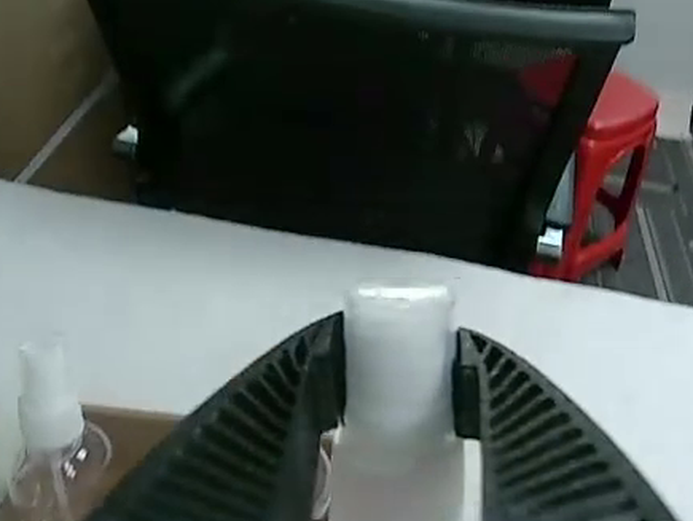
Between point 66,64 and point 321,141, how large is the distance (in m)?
1.038

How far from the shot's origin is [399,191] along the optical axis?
2.381ft

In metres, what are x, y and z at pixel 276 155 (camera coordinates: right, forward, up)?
(-0.070, 0.726, 0.105)

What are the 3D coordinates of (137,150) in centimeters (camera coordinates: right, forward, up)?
(-22.4, 80.2, 12.0)

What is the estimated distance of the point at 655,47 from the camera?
210.3 cm

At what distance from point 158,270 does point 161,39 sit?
219mm

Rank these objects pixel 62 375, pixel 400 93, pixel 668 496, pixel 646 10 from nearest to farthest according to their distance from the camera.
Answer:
pixel 62 375
pixel 668 496
pixel 400 93
pixel 646 10

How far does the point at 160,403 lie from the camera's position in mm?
466

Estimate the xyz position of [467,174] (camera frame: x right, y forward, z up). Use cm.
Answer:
(11.8, 68.9, 8.4)

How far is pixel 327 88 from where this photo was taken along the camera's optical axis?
623 millimetres

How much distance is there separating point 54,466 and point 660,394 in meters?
0.379

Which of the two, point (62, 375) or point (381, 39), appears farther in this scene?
point (381, 39)

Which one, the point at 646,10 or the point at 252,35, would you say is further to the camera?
the point at 646,10

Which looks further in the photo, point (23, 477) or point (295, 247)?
point (295, 247)

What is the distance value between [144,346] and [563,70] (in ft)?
1.201

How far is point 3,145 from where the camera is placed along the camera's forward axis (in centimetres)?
138.0

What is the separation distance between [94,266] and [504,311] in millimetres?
304

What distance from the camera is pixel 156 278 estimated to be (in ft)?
1.796

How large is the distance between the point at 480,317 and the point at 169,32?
35.6 cm

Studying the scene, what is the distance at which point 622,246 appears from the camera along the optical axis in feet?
5.466

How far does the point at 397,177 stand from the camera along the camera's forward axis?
709mm

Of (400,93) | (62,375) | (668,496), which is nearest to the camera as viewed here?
(62,375)

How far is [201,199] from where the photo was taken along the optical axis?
793 mm
